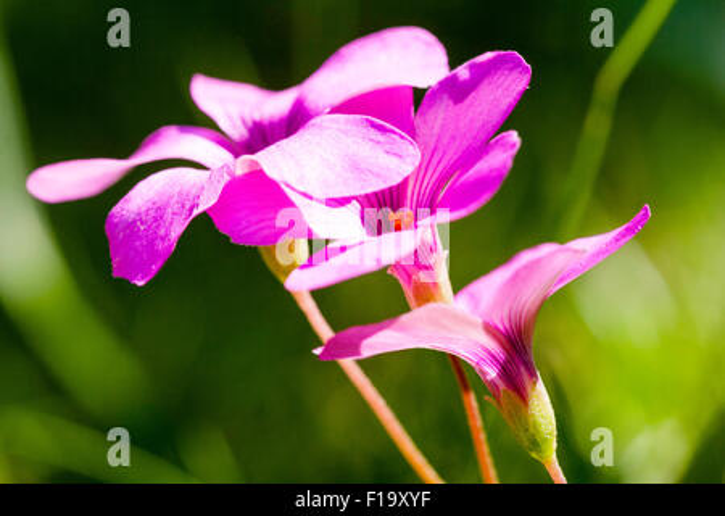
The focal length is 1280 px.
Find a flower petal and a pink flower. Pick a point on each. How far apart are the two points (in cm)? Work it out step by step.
Flower petal: at (115, 170), depth ≈ 6.4 cm
Pink flower: at (260, 153), depth ≈ 5.9 cm
Offset in the image plane ≈ 0.8 cm
Depth offset = 6.4 − 5.9 = 0.5 cm
Straight-line distance = √(offset in the image plane² + depth offset²) = √(0.8² + 0.5²) = 0.9 cm
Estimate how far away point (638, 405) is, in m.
0.082
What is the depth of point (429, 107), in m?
0.062
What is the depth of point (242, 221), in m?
0.061
